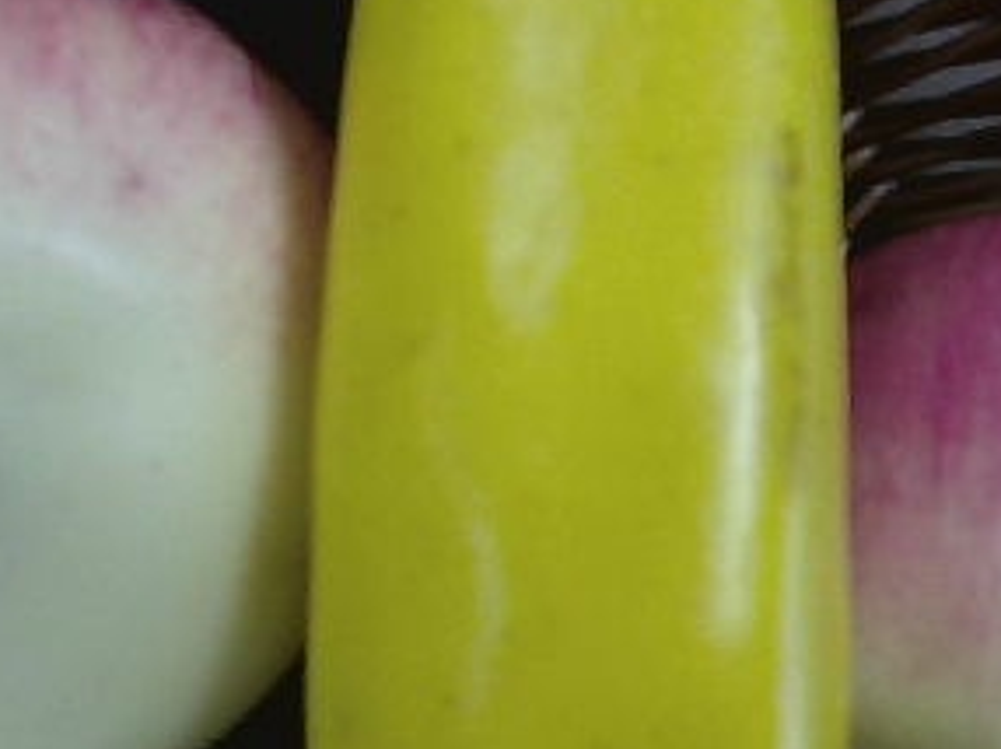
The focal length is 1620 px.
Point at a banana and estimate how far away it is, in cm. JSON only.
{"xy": [582, 631], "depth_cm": 10.5}
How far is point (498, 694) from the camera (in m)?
0.106
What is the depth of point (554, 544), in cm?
10.5
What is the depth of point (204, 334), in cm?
12.1
